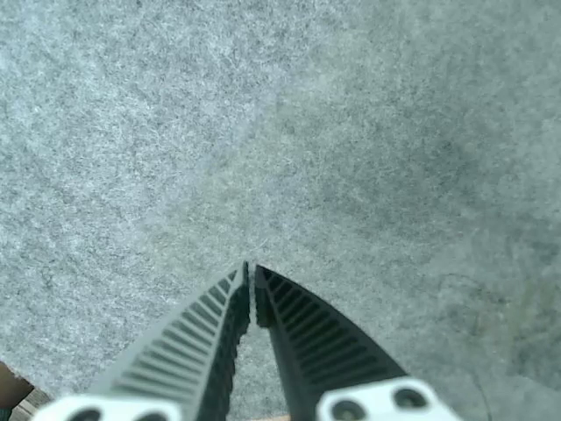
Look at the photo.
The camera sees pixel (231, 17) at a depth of 16 centimeters.
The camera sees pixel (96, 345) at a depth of 20 centimeters.
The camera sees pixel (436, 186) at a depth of 18 centimeters.
